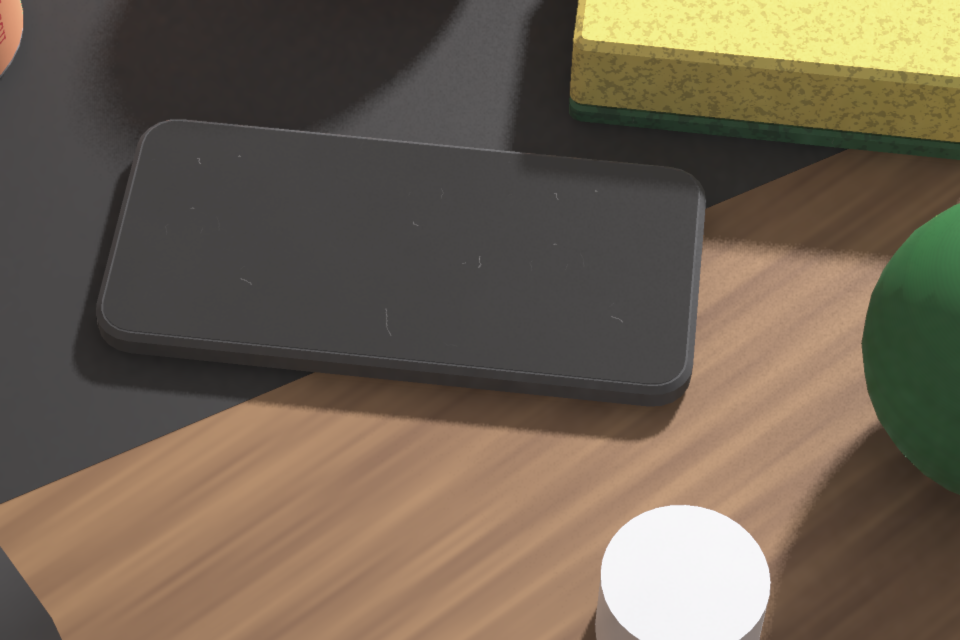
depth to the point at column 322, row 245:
0.59 meters.
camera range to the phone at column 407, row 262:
0.59 meters.
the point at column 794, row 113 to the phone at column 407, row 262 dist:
0.11 meters.
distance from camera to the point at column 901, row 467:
0.57 meters.
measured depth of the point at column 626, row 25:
0.61 meters.
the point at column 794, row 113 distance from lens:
0.62 meters.
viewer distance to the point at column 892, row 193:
0.62 meters.
